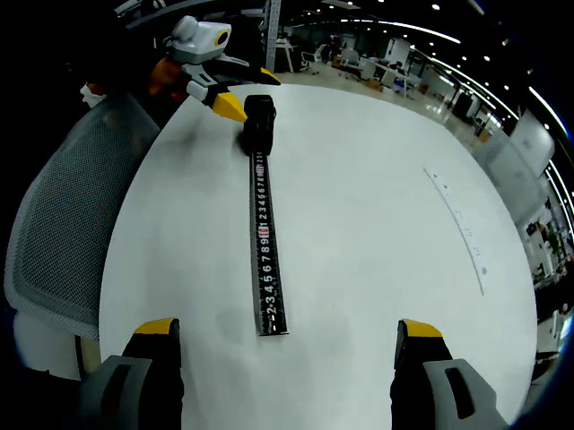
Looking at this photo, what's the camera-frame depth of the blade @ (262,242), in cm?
18.6 cm
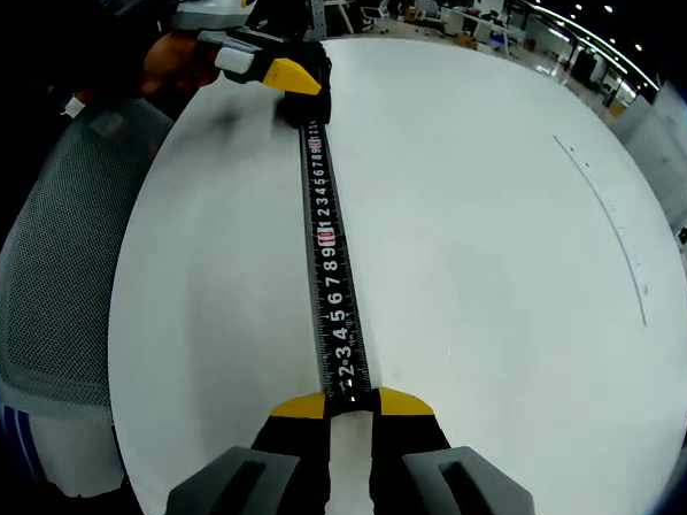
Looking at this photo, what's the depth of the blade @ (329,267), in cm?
13.3 cm
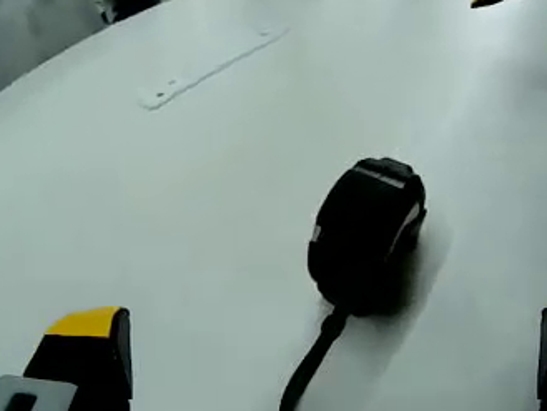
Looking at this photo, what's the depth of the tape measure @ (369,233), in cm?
17.2 cm
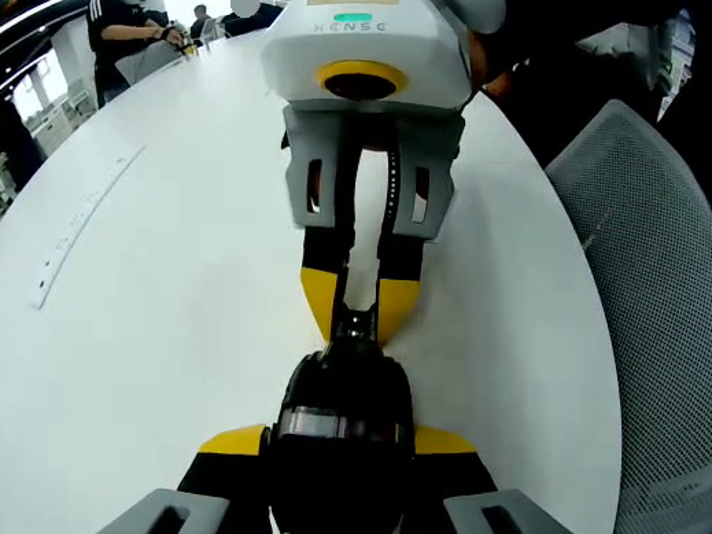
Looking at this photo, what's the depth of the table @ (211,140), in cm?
32.8 cm
